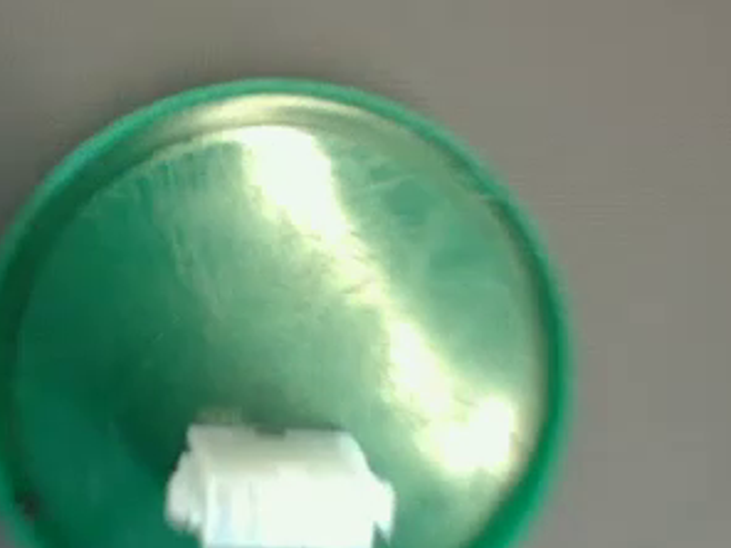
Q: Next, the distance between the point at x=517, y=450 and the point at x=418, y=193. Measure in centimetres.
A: 4.1 centimetres
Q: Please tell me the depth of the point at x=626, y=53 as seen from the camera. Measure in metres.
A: 0.212 metres
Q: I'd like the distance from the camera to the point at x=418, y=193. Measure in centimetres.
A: 21.1 centimetres
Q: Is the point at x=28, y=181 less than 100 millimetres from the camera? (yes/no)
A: no
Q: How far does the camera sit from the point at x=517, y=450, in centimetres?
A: 22.0 centimetres
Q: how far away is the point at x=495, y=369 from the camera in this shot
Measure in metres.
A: 0.217 metres
